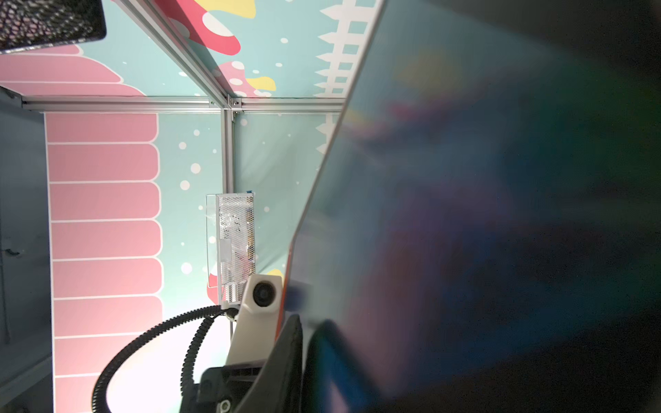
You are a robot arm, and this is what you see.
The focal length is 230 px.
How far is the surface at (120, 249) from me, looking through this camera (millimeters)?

679

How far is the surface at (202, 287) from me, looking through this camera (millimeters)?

696

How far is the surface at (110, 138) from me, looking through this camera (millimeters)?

670

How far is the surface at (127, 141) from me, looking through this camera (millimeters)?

674

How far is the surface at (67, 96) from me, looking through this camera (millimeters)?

631

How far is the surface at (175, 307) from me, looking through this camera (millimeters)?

692

